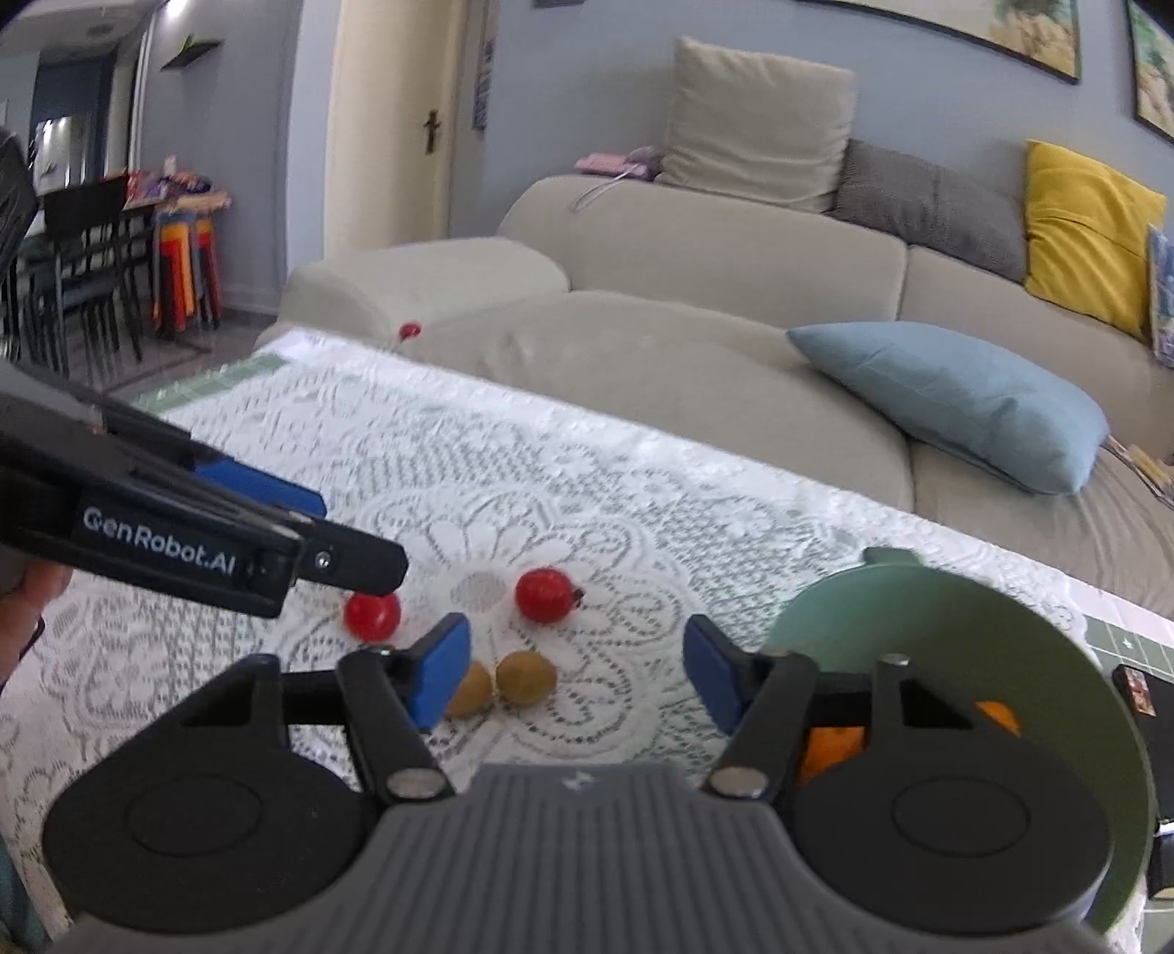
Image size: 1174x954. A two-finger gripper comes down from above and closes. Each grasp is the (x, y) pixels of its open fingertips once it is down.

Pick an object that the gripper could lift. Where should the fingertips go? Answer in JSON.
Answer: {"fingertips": [[512, 572], [583, 644]]}

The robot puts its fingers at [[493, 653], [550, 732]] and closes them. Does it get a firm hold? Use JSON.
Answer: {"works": true}

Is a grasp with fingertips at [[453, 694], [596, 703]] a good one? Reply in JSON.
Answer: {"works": false, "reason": "blocked"}

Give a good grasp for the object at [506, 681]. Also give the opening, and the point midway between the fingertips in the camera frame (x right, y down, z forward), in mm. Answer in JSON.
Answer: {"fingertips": [[511, 649], [529, 735]], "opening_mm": 54, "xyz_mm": [-28, 92, 248]}

